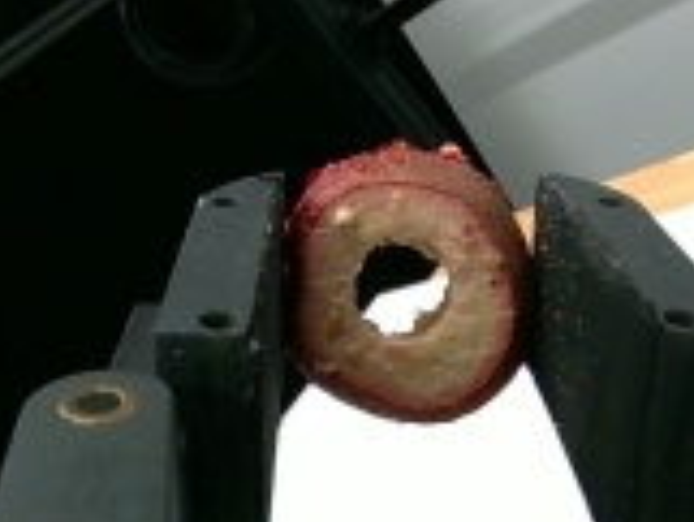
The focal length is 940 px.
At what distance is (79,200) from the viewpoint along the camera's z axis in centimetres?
135.1

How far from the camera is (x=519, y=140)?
69.66 inches

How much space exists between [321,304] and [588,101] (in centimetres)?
163.5

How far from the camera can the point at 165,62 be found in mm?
1437

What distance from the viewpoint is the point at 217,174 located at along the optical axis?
58.23 inches

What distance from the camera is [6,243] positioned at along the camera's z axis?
1280mm

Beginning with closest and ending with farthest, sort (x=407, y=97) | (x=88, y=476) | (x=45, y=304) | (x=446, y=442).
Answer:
(x=88, y=476), (x=446, y=442), (x=45, y=304), (x=407, y=97)

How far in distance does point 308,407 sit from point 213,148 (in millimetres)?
927

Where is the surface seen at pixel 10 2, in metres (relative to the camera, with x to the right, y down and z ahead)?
(-0.487, -0.375, 1.328)

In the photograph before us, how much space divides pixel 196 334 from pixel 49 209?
131.6 centimetres

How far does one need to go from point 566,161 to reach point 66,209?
0.913 m

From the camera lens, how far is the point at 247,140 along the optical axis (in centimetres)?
151.4

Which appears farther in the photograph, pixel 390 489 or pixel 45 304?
pixel 45 304

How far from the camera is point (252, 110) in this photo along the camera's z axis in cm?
152.7

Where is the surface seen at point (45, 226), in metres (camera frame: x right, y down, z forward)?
(-0.425, -0.050, 1.314)

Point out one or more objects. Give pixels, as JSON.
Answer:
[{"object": "red hollow-centred fruit ring", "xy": [407, 282]}]

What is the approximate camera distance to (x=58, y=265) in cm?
131.6

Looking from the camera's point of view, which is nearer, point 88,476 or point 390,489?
point 88,476
